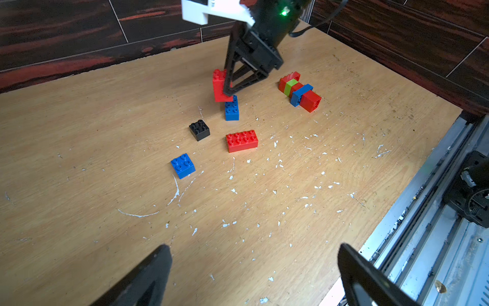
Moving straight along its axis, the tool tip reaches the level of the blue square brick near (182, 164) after 0.209 m.
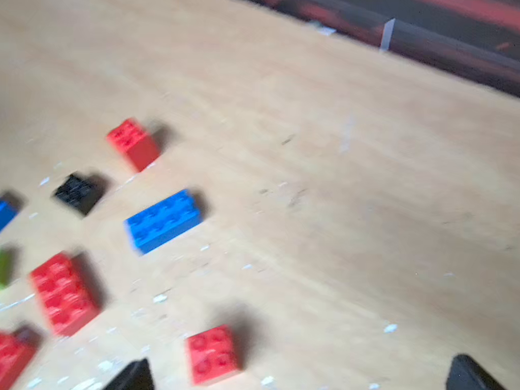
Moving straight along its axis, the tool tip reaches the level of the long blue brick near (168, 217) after 0.213 m.
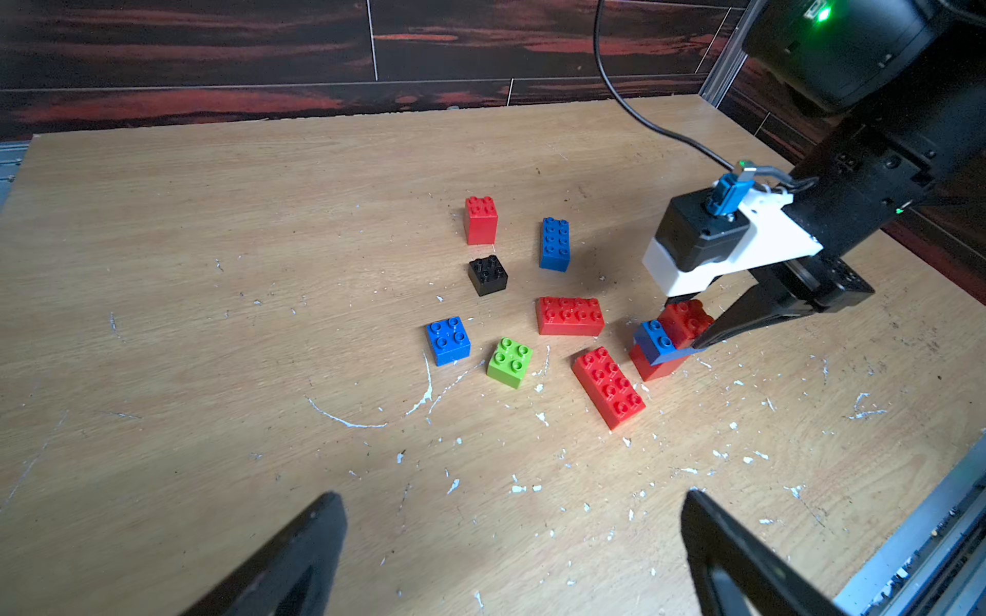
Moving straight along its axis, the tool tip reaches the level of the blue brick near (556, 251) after 0.314 m.
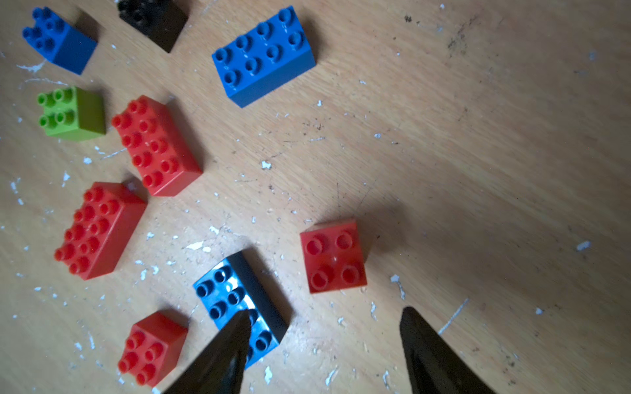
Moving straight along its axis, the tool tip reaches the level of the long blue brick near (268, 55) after 0.099 m.
